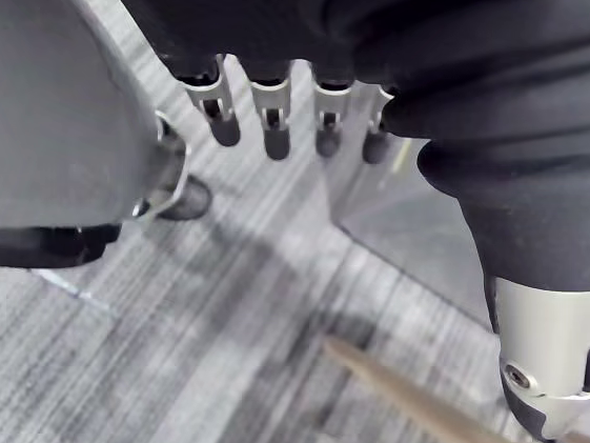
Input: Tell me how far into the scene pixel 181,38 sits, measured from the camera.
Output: Roughly 8.1 centimeters.
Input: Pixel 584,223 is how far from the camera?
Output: 6.7 centimeters, roughly.
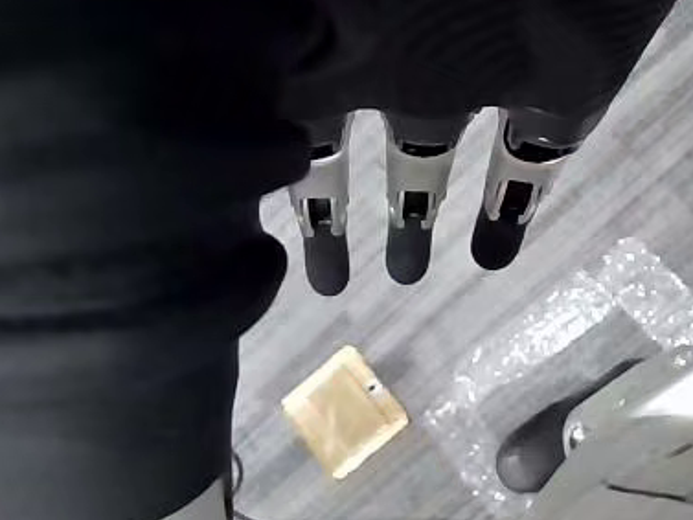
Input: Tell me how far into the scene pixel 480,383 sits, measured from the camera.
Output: Roughly 56.0 centimeters.
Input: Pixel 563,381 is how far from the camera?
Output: 53.7 centimeters, roughly.
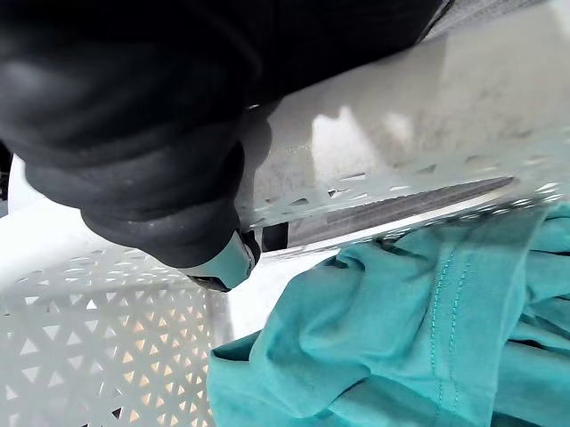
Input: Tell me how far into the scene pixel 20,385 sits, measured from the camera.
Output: Roughly 14.7 centimeters.
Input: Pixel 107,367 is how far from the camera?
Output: 18.5 centimeters, roughly.
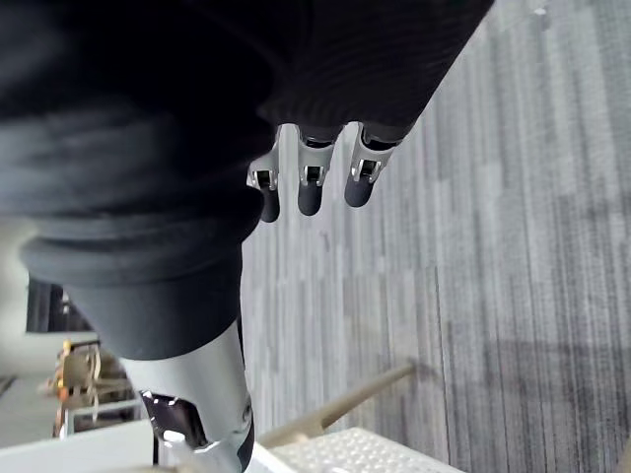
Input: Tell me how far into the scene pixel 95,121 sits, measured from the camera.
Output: Roughly 4.1 centimeters.
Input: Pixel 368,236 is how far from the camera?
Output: 87.6 centimeters, roughly.
